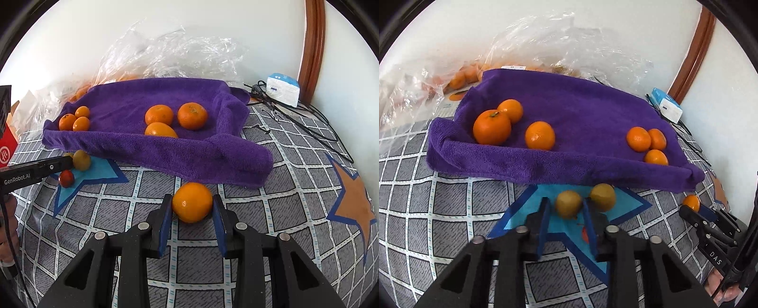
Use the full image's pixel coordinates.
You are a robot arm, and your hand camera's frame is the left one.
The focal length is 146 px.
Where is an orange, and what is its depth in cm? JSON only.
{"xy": [192, 201], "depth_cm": 10.4}
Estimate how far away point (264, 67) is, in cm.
36.6
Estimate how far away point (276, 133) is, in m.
0.197
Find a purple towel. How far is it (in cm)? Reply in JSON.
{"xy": [147, 99], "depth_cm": 27.3}
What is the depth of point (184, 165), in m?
0.141
